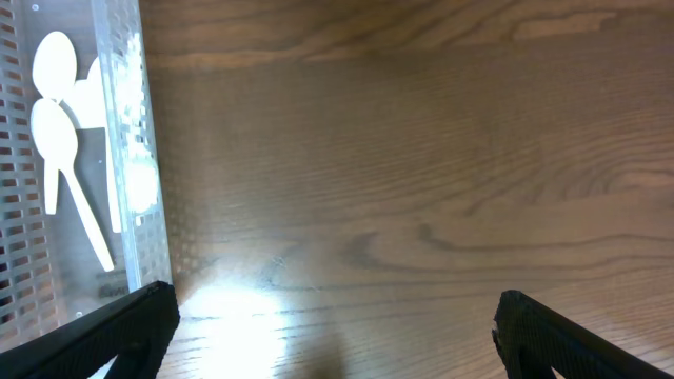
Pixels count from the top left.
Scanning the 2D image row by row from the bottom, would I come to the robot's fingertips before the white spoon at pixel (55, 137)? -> yes
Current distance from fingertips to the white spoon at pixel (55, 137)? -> 0.34 meters
